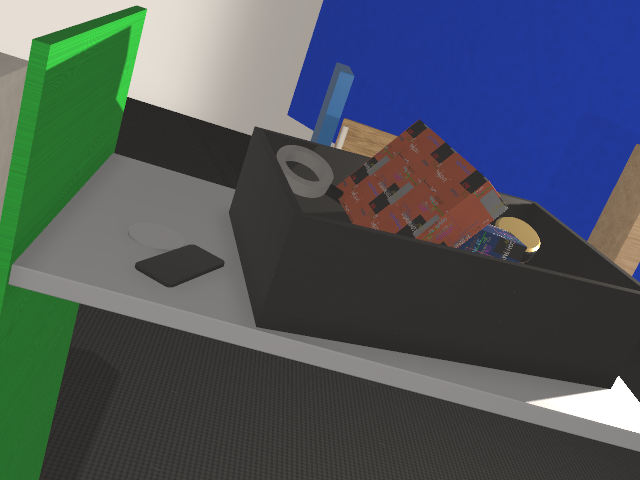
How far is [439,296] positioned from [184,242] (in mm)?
407

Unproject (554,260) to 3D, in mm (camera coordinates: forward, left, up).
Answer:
(1313, -439, -38)

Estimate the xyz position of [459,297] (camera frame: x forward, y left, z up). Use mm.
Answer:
(994, -198, -81)

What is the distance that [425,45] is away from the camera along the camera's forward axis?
5.650 meters

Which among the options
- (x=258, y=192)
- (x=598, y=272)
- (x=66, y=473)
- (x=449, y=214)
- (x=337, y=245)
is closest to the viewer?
(x=337, y=245)

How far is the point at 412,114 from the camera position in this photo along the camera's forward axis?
226.57 inches

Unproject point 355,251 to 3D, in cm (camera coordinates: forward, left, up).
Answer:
(92.7, -4.7, -1.5)

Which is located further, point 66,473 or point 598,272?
point 66,473

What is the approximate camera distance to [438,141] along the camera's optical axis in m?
1.135

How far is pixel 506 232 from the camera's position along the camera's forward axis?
1.122 m

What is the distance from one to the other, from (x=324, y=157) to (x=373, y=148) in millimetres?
1815

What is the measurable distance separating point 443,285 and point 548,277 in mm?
161

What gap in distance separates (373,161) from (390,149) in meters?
0.036

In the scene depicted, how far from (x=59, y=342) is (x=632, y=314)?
3.489 ft

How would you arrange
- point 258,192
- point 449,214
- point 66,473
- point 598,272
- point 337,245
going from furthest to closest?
point 66,473 → point 598,272 → point 258,192 → point 449,214 → point 337,245

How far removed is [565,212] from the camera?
4807 millimetres

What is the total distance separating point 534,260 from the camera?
1.371 metres

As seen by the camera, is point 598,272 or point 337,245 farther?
point 598,272

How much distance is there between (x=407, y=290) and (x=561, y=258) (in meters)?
0.461

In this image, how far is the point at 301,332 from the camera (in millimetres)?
964

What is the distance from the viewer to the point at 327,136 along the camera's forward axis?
344.5 cm

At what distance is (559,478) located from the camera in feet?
8.529
